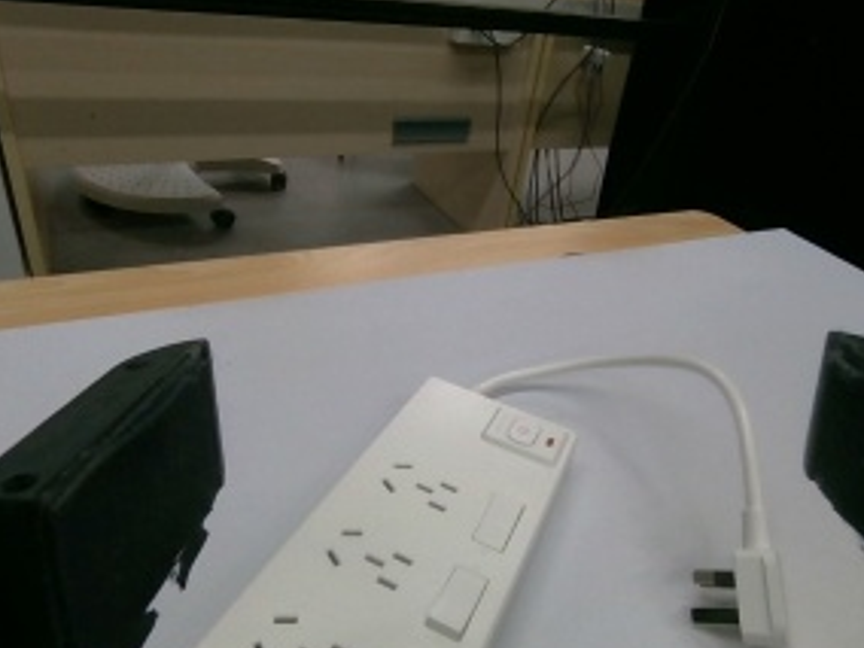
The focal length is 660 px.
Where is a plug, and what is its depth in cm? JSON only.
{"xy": [756, 579], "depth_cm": 25.8}
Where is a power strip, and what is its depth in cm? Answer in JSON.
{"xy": [366, 613], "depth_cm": 23.6}
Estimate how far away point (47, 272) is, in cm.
141.8
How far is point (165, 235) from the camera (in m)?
1.753
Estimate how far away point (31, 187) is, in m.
1.325
